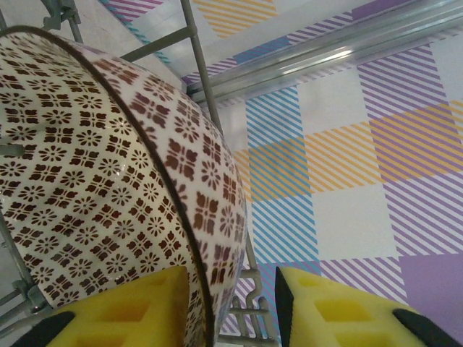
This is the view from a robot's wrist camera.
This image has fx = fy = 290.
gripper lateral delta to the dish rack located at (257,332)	0.019 meters right
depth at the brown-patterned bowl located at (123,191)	0.165 meters
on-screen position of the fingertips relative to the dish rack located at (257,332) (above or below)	above
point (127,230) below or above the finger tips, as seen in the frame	above
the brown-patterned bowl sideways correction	0.063 meters left
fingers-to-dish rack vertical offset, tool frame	0.109 meters down
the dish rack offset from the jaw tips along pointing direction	0.058 meters
